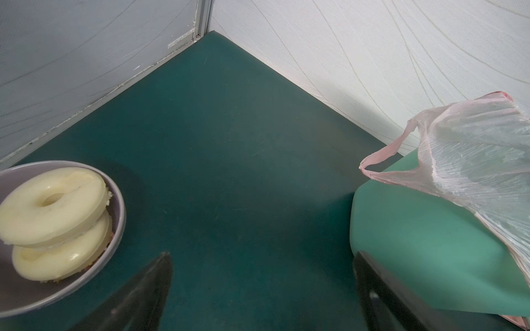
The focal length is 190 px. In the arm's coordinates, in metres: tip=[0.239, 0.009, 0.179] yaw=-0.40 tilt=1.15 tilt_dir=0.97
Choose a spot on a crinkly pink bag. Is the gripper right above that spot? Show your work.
Crinkly pink bag: at (473, 149)
Spot straight below the gripper: (204, 288)
Offset right in the picture ≈ 0.225 m
Offset up in the picture ≈ 0.106 m
Picture right, in the arm's axes = (cos(yaw), sin(yaw)) = (cos(-0.40), sin(-0.40)) = (0.921, -0.389)
Picture up, in the arm's axes = (-sin(yaw), cos(yaw)) = (0.389, 0.921)
Move = offset right * picture right + offset up * picture up = 0.225 * (0.921, -0.389) + 0.106 * (0.389, 0.921) = (0.248, 0.010) m
New position = tip + move = (0.239, 0.009) + (0.248, 0.010) = (0.487, 0.019) m
Distance to move = sqrt(0.248^2 + 0.010^2) = 0.248 m
Lined up (within 0.02 m)? 0.248 >= 0.02, so no
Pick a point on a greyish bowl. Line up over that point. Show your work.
Greyish bowl: at (120, 212)
Spot straight below the gripper: (204, 288)
Offset right in the picture ≈ -0.103 m
Offset up in the picture ≈ 0.058 m
Picture right, in the arm's axes = (cos(yaw), sin(yaw)) = (cos(-0.40), sin(-0.40)) = (0.921, -0.389)
Picture up, in the arm's axes = (-sin(yaw), cos(yaw)) = (0.389, 0.921)
Move = offset right * picture right + offset up * picture up = -0.103 * (0.921, -0.389) + 0.058 * (0.389, 0.921) = (-0.072, 0.093) m
New position = tip + move = (0.239, 0.009) + (-0.072, 0.093) = (0.167, 0.102) m
Distance to move = sqrt((-0.072)^2 + 0.093^2) = 0.118 m
Lined up already (within 0.02 m)? 0.118 >= 0.02, so no
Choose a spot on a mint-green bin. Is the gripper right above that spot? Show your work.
Mint-green bin: at (430, 252)
Spot straight below the gripper: (204, 288)
Offset right in the picture ≈ 0.249 m
Offset up in the picture ≈ 0.032 m
Picture right, in the arm's axes = (cos(yaw), sin(yaw)) = (cos(-0.40), sin(-0.40)) = (0.921, -0.389)
Picture up, in the arm's axes = (-sin(yaw), cos(yaw)) = (0.389, 0.921)
Move = offset right * picture right + offset up * picture up = 0.249 * (0.921, -0.389) + 0.032 * (0.389, 0.921) = (0.242, -0.067) m
New position = tip + move = (0.239, 0.009) + (0.242, -0.067) = (0.481, -0.058) m
Distance to move = sqrt(0.242^2 + (-0.067)^2) = 0.251 m
Lined up (within 0.02 m)? 0.251 >= 0.02, so no
